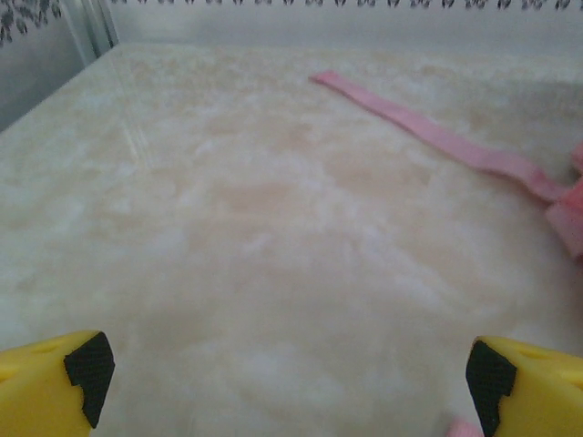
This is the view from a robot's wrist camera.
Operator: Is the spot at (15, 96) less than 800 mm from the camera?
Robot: Yes.
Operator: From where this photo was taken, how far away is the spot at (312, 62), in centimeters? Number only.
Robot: 38.2
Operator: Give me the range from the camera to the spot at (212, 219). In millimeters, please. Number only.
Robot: 212
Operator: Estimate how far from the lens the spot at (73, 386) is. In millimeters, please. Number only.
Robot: 80
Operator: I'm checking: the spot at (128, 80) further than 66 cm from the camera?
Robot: No.
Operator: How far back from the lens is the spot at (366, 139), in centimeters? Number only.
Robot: 27.2
